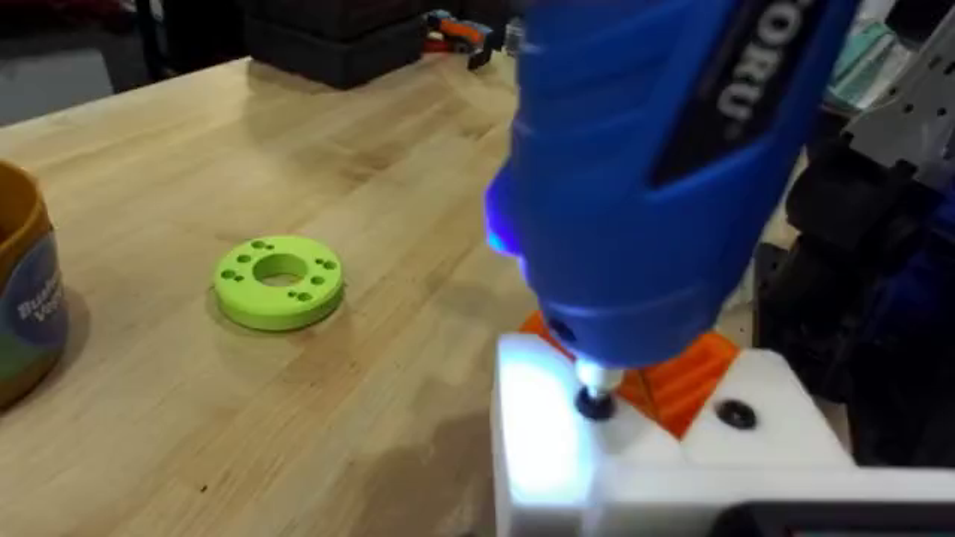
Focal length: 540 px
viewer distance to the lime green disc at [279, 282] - 0.406 meters
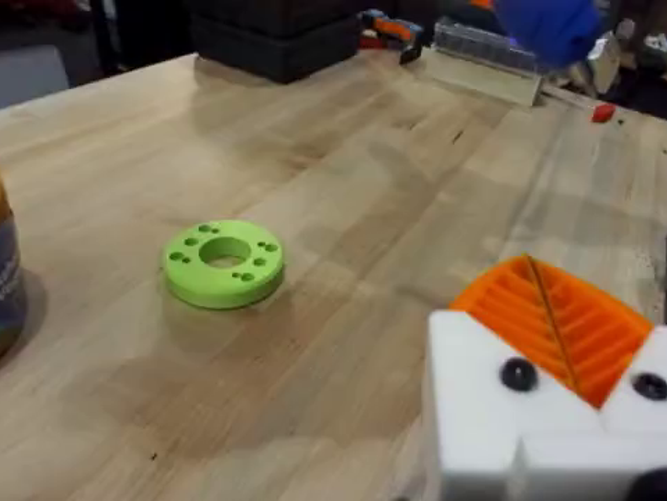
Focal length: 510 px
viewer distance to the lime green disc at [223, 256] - 0.411 meters
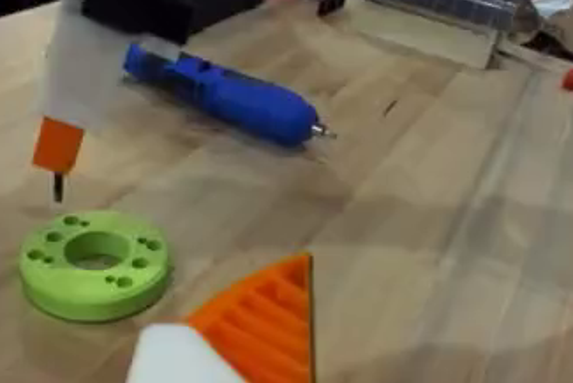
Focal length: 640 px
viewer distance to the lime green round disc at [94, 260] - 0.414 meters
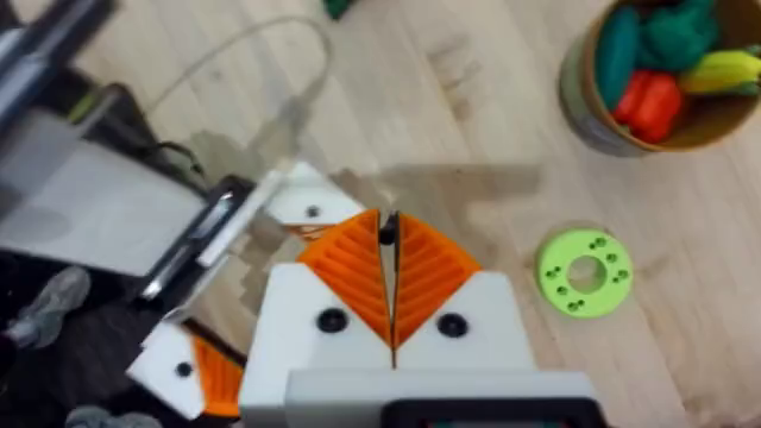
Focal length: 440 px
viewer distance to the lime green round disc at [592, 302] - 0.426 meters
